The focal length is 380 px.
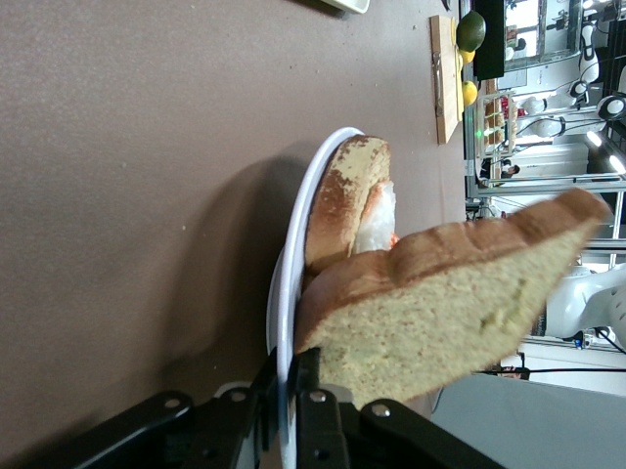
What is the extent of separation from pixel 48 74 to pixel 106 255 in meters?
0.055

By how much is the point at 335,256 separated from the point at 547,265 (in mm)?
85

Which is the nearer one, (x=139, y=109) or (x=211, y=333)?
(x=139, y=109)

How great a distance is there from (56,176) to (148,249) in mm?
38

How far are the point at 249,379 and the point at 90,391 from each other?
0.084m

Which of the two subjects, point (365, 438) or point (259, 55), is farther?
point (259, 55)

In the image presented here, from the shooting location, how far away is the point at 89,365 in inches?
4.58

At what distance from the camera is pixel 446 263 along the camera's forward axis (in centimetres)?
14.4

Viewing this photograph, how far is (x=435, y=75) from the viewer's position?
72.6cm

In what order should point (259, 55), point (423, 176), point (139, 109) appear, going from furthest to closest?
point (423, 176)
point (259, 55)
point (139, 109)

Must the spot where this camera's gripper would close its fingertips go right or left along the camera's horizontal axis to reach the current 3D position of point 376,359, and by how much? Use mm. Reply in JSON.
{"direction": "right", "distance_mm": 36}

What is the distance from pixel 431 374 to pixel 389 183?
0.312ft

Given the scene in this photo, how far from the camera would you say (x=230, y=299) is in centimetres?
17.5

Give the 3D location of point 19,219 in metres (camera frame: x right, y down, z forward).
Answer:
(-0.079, -0.005, 0.099)

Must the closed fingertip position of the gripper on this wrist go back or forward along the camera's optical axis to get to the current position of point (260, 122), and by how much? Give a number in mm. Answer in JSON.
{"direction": "forward", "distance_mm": 36}

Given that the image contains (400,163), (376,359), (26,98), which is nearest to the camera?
(26,98)

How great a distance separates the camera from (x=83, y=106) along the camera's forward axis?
4.52 inches

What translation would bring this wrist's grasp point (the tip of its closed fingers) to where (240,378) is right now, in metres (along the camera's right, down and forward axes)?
(-0.026, 0.005, 0.017)

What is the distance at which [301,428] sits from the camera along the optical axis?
9.7 cm

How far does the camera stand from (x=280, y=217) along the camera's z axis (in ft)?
0.704

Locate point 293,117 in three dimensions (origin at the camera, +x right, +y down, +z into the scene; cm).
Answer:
(-1.4, -7.4, 23.2)

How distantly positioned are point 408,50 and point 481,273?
0.474m

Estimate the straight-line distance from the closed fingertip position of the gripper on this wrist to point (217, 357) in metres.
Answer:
0.035

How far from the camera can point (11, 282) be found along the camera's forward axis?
9.8 centimetres

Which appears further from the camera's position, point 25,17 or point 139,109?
point 139,109

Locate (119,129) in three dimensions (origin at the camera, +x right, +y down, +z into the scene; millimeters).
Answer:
(-66, -37, 126)

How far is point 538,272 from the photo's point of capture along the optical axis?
151 mm
